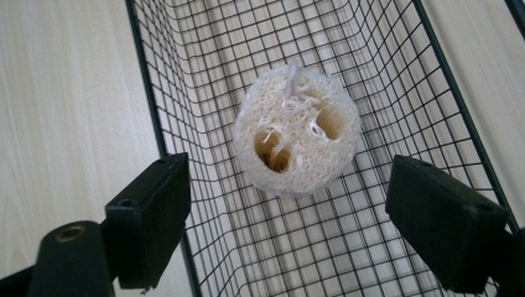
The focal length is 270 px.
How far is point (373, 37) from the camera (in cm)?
19.6
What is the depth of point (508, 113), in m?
0.20
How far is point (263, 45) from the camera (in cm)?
22.1
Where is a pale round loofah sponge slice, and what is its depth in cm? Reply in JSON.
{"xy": [297, 140], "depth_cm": 12.9}
